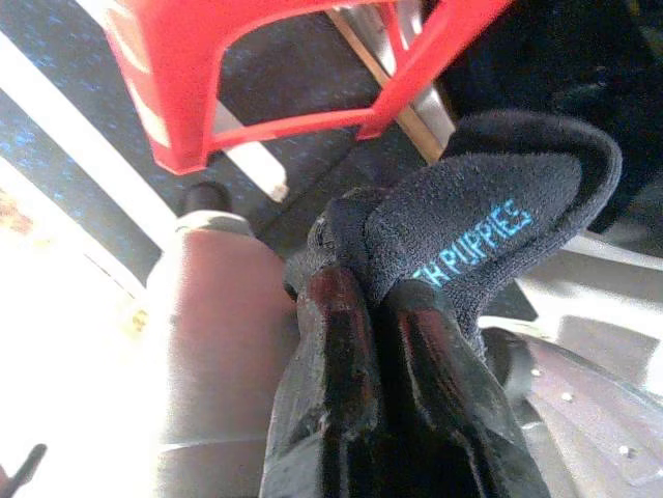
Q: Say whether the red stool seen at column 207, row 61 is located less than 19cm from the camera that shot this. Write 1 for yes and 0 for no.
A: 0
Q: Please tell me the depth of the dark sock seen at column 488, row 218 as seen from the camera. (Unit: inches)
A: 4.2in
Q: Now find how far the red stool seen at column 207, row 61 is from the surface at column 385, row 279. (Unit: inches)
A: 10.3in
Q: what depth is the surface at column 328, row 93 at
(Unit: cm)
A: 64.5cm
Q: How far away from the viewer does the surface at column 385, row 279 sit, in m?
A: 0.096m
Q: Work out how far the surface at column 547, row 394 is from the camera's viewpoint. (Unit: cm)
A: 35.1cm
